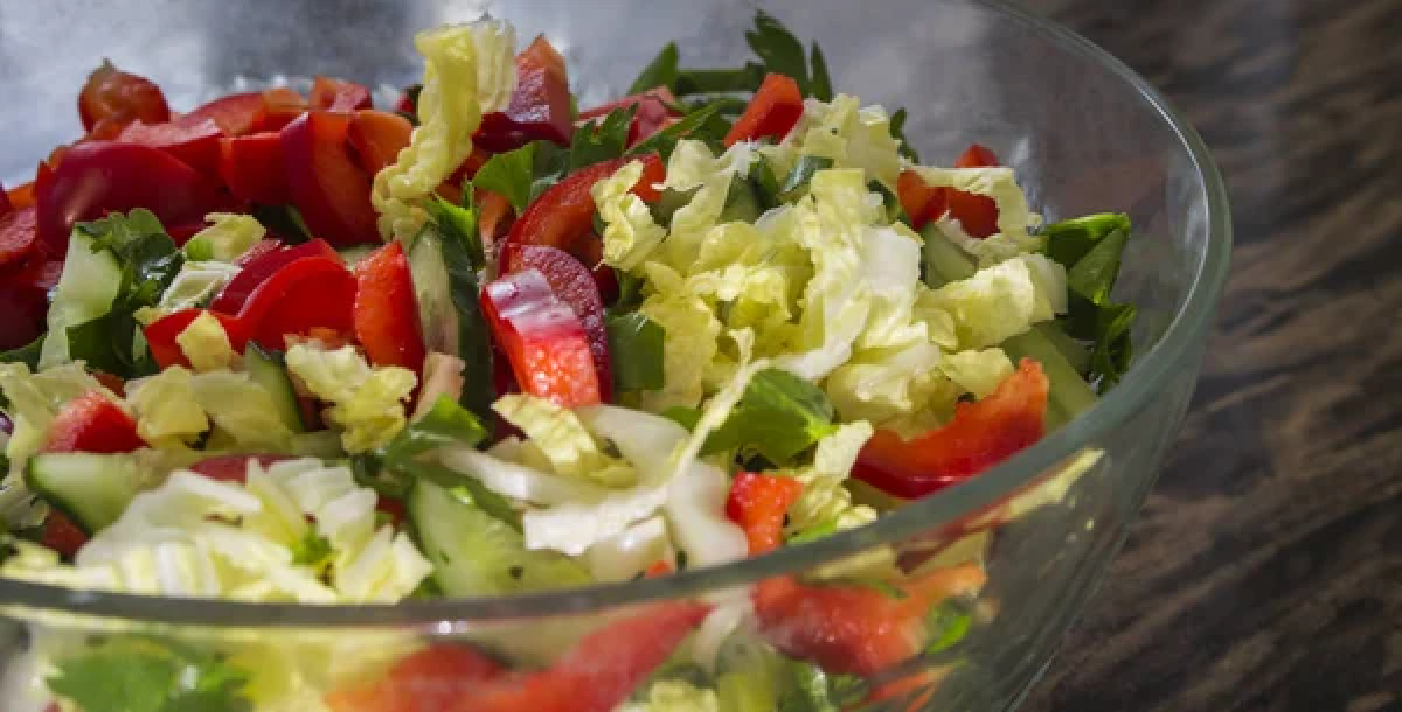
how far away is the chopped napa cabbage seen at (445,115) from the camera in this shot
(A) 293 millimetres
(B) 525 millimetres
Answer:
B
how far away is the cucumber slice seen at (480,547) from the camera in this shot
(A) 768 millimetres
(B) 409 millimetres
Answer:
B
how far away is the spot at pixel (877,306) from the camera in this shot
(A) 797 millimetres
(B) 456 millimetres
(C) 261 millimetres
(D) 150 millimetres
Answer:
B
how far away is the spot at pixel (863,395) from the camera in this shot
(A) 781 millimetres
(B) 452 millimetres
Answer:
B
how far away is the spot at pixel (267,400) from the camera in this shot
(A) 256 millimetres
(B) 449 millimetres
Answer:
B
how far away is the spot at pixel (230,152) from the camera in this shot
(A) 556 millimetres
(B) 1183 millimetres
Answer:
A
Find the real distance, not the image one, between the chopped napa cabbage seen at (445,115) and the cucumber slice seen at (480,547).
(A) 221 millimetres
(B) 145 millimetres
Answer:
B
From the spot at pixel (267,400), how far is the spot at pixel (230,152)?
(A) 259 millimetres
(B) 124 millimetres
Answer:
B
